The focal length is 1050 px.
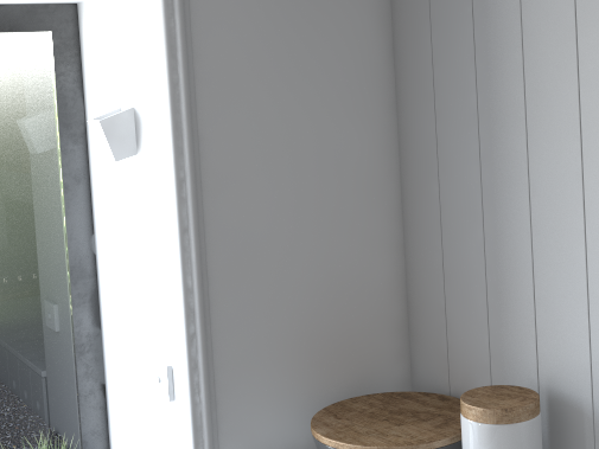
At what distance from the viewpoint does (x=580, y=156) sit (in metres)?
1.93

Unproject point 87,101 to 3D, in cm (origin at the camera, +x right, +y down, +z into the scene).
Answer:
(-54, -31, 267)

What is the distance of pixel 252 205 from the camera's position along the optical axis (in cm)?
229

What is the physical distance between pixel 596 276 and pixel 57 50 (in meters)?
1.46

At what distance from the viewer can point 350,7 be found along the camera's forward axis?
236 cm

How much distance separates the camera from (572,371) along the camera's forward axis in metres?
2.03

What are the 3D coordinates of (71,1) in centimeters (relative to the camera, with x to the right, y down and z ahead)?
(-57, -56, 261)

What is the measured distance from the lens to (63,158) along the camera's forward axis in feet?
8.80

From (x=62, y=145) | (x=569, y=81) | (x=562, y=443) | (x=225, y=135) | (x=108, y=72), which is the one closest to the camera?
(x=569, y=81)

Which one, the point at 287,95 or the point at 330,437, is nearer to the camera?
the point at 330,437

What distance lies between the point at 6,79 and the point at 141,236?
1.83 ft

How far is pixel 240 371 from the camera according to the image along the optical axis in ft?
7.59

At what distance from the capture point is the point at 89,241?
108 inches

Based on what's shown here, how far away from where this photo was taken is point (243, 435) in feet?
7.65

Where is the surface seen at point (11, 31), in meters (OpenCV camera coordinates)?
(-0.71, -0.48, 2.59)

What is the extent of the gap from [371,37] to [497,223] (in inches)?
21.5

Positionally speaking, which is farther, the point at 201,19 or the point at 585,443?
the point at 201,19

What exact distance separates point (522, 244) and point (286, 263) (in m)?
0.54

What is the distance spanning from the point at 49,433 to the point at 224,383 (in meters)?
0.67

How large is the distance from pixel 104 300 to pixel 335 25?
936mm

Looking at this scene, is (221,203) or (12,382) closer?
(221,203)

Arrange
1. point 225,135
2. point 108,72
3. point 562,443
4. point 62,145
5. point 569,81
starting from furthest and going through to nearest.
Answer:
point 62,145 → point 108,72 → point 225,135 → point 562,443 → point 569,81

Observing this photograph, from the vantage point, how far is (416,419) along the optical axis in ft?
7.33
